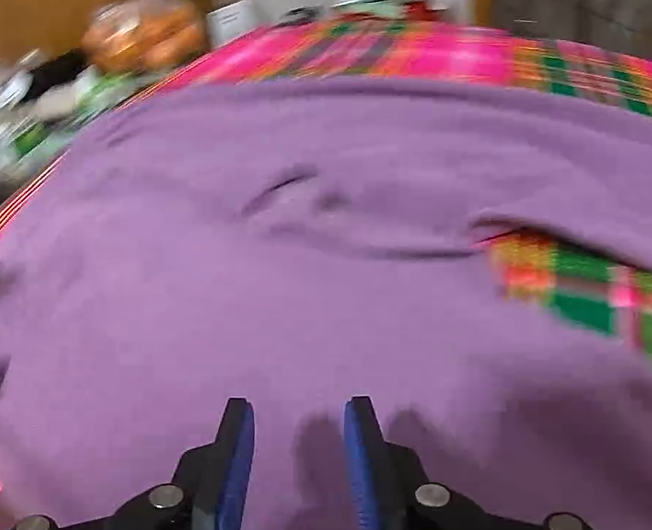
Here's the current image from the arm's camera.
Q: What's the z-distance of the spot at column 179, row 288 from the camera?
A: roughly 21.3 cm
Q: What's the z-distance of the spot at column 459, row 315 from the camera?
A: roughly 17.0 cm
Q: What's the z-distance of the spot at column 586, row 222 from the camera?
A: roughly 19.4 cm
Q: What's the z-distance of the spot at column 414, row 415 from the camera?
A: roughly 14.7 cm
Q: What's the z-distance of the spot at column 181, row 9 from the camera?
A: roughly 97.1 cm
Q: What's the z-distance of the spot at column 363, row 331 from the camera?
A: roughly 17.5 cm
